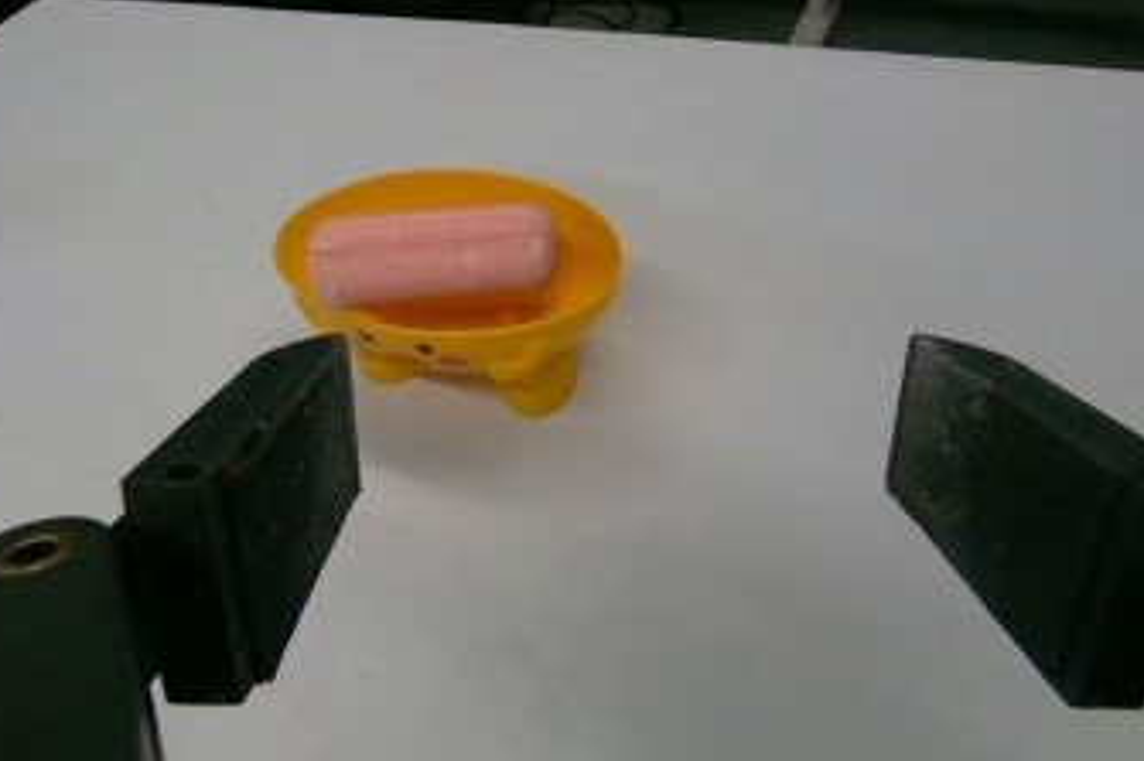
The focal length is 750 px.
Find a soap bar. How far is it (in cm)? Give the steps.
Position in the image: (459, 250)
Endpoints: (313, 264), (551, 242)
Apparent size = √((551 - 313)² + (264 - 242)²) = 239 px
Actual size ≈ 7.3 cm
Depth = focal length · actual size / apparent size = 750 · 7.3 / 239 = 22.9 cm
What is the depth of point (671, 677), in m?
0.208
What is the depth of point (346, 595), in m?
0.237
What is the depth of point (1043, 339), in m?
0.257
